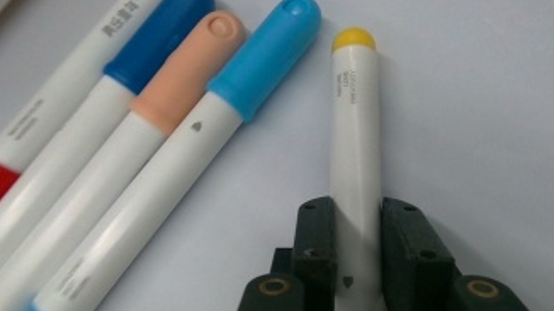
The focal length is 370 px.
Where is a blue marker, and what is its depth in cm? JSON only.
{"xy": [68, 299], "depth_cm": 10.4}
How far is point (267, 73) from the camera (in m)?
0.12
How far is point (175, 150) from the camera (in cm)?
11.2
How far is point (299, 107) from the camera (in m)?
0.13
